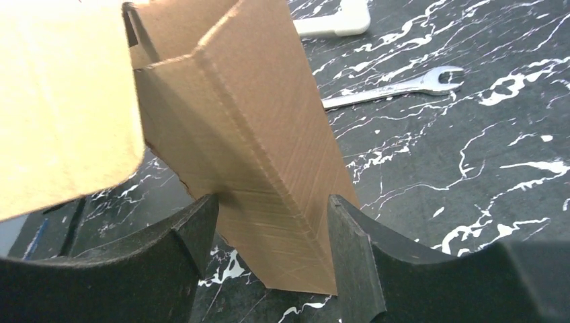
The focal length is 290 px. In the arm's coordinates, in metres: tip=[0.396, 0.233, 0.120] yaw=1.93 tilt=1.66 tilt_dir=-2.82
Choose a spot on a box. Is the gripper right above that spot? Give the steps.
Box: at (238, 132)
Spot straight below the gripper: (270, 198)
Offset right in the image ~ 0.011 m (as if seen from straight overhead; perspective puts the point's pixel left of the landing spot)
Offset up in the image ~ -0.010 m (as if seen from straight overhead; perspective puts the point's pixel above the landing spot)
Image right, in the arm's axes = (cos(yaw), sin(yaw)) = (cos(1.93), sin(1.93)) = (-0.352, 0.936)
Image up, in the arm's axes = (-sin(yaw), cos(yaw)) = (-0.936, -0.352)
Move = offset right * image right + offset up * image up = 0.011 * (-0.352, 0.936) + (-0.010) * (-0.936, -0.352) = (0.005, 0.014) m
New position = tip + move = (0.396, 0.233) + (0.005, 0.014) = (0.401, 0.247) m
Distance to move = sqrt(0.005**2 + 0.014**2) = 0.015 m
Lined up (within 0.02 m)? 0.015 < 0.02, so yes
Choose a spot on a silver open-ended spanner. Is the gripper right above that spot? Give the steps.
Silver open-ended spanner: at (426, 84)
Spot straight below the gripper: (270, 198)
Offset right in the image ~ 0.128 m
Offset up in the image ~ 0.167 m
Image right, in the arm's axes = (cos(yaw), sin(yaw)) = (cos(1.93), sin(1.93)) = (-0.352, 0.936)
Image up, in the arm's axes = (-sin(yaw), cos(yaw)) = (-0.936, -0.352)
Move = offset right * image right + offset up * image up = 0.128 * (-0.352, 0.936) + 0.167 * (-0.936, -0.352) = (-0.201, 0.061) m
New position = tip + move = (0.396, 0.233) + (-0.201, 0.061) = (0.195, 0.294) m
Distance to move = sqrt((-0.201)**2 + 0.061**2) = 0.210 m
Lined up (within 0.02 m)? 0.210 >= 0.02, so no
